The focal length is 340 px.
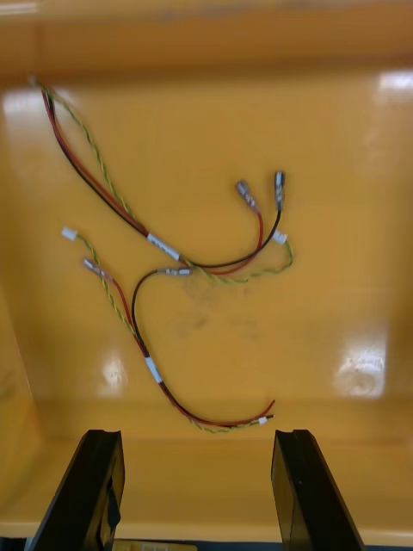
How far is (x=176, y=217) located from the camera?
0.209 m

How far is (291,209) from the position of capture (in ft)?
0.667

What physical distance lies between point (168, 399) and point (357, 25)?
0.821 feet

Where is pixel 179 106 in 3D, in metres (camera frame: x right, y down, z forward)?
(-0.011, -0.093, 0.186)

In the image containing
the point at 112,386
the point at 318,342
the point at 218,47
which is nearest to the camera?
the point at 218,47

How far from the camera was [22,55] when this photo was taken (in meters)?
0.162

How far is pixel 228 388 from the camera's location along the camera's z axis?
25.5 cm

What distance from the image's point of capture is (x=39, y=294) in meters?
0.233

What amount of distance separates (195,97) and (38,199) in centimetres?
11.3

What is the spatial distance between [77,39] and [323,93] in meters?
0.125

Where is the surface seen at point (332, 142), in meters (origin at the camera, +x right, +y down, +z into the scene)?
(0.075, -0.074, 0.189)

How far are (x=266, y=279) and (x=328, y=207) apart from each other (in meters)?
0.057

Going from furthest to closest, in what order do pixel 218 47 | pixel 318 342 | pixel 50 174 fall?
pixel 318 342
pixel 50 174
pixel 218 47

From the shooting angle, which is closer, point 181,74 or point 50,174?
point 181,74

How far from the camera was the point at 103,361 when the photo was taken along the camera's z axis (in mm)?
251

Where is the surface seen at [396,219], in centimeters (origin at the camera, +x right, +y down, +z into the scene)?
(11.9, -3.3, 20.3)

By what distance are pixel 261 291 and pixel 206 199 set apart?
7.0 cm

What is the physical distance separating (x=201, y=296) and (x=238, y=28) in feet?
0.481

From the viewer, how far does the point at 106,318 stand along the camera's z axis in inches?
9.34

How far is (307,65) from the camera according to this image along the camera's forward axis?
17.6 centimetres

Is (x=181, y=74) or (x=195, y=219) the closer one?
(x=181, y=74)

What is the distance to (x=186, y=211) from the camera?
8.14 inches

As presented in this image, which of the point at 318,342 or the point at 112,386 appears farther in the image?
the point at 112,386
